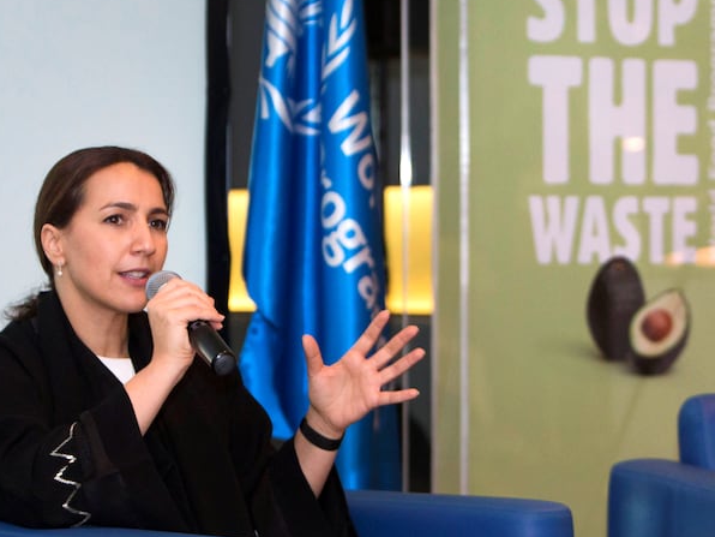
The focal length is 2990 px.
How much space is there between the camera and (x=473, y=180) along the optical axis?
837 centimetres

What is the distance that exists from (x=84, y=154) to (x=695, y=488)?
1601mm

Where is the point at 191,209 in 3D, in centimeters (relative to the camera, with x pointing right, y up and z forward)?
(-44, 16, 793)

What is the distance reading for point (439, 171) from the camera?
835 cm

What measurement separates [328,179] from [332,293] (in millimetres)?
298

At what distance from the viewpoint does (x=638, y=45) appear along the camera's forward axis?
8517 mm

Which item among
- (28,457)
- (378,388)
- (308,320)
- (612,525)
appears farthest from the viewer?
(308,320)

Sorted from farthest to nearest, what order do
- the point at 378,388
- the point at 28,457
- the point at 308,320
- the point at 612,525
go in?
the point at 308,320 → the point at 612,525 → the point at 378,388 → the point at 28,457

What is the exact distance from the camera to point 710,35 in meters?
8.63

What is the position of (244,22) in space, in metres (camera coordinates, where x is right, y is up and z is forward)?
(-0.31, 0.67, 8.14)

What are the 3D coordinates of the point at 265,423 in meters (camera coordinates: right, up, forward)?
(-0.16, -0.28, 5.33)

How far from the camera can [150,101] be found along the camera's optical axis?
7.74 m

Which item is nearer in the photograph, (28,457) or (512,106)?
(28,457)

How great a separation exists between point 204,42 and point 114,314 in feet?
9.96

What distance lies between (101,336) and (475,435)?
359cm

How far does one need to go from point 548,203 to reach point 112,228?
3754 millimetres

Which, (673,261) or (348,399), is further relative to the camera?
(673,261)

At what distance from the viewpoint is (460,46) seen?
27.4 ft

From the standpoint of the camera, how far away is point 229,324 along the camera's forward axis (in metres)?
8.15

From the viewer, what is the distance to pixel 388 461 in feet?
27.1

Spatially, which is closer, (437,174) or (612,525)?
(612,525)

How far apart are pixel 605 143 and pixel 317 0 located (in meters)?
1.05

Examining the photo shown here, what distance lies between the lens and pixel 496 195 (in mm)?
8403
